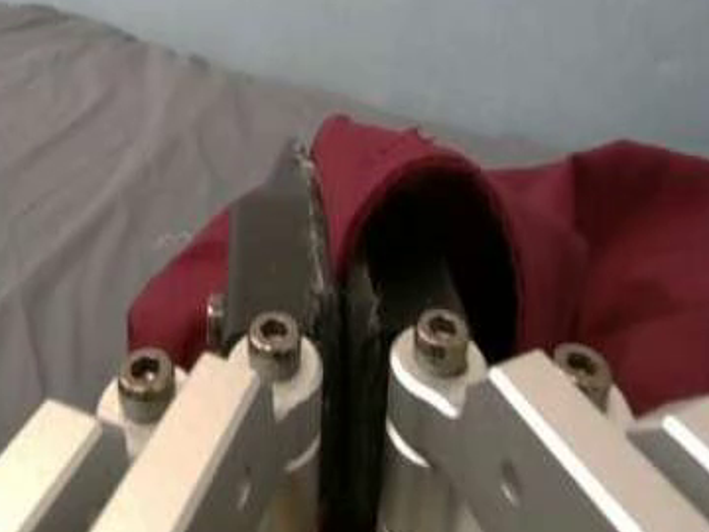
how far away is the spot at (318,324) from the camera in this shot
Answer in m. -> approximately 0.104 m
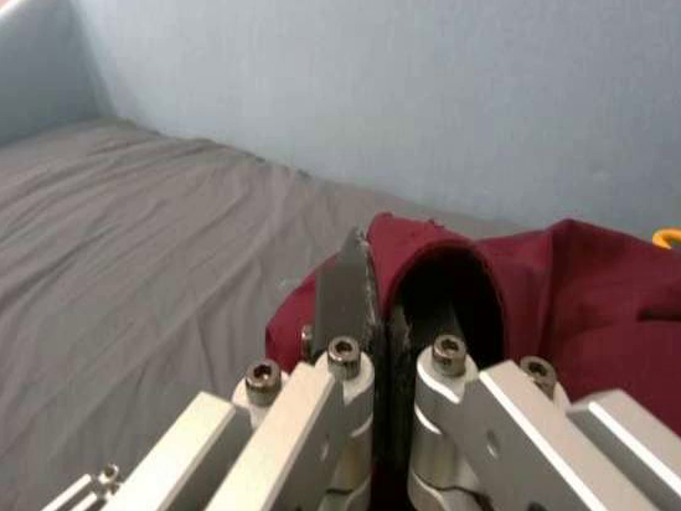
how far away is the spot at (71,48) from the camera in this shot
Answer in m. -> approximately 1.148 m
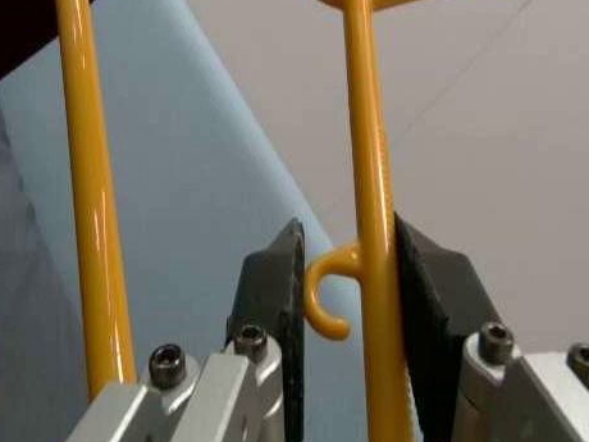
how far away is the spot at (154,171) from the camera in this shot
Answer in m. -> approximately 0.689 m
